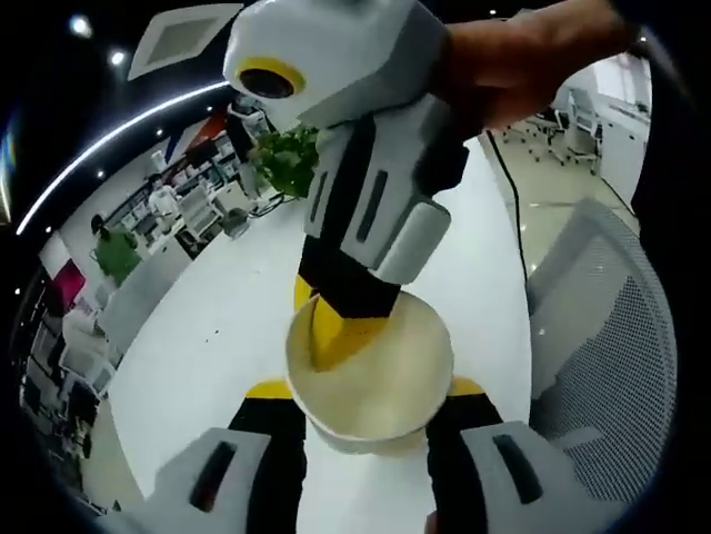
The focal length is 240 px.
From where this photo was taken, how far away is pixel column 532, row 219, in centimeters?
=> approximately 157.1 cm
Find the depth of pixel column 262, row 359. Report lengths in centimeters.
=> approximately 36.6 cm
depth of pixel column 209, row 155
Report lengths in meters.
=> approximately 2.958 m
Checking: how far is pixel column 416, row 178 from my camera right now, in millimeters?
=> approximately 71 mm
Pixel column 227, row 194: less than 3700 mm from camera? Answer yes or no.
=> yes
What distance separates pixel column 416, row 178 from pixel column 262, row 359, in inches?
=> approximately 15.8 in
